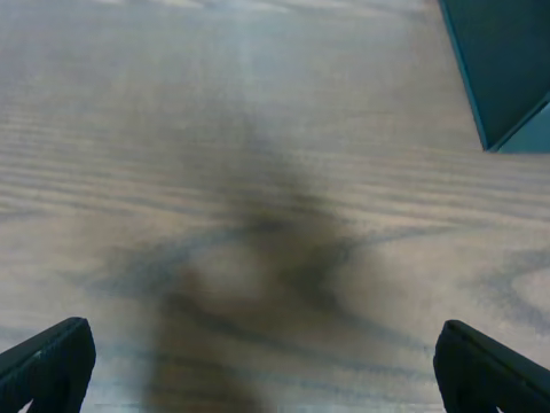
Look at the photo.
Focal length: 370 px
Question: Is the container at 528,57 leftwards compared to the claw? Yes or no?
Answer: No.

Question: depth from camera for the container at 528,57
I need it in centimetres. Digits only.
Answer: 21.0

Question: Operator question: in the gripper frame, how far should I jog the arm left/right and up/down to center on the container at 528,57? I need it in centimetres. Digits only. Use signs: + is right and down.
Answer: (15.3, -5.6)

